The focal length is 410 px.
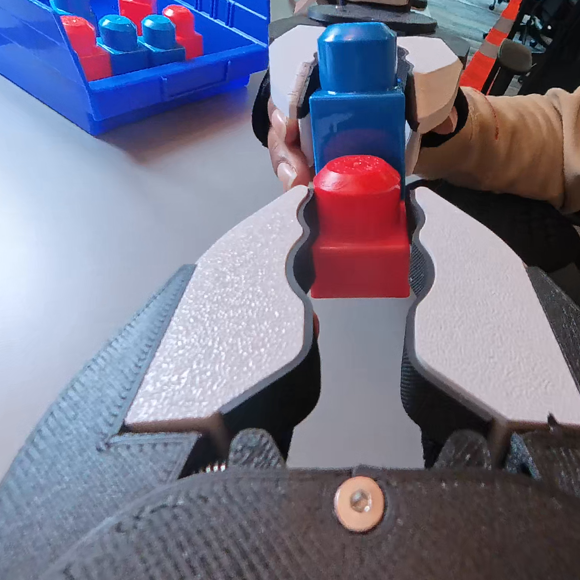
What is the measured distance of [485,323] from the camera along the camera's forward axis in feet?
0.251

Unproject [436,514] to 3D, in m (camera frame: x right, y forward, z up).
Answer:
(0.018, 0.052, -0.026)

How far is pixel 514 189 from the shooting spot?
0.358m

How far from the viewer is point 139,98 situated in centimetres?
34.8

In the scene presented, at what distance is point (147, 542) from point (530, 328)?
0.067 meters

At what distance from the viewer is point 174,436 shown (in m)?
0.070

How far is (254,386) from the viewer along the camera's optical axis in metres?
0.073

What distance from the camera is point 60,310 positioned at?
263 mm

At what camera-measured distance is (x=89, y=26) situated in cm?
31.9

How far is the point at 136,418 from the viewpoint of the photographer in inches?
2.84

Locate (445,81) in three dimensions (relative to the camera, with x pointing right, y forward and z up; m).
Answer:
(0.059, 0.137, 0.079)

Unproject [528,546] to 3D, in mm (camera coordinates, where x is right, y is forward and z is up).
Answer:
(28, 48, -28)

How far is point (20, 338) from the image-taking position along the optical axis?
25.1cm
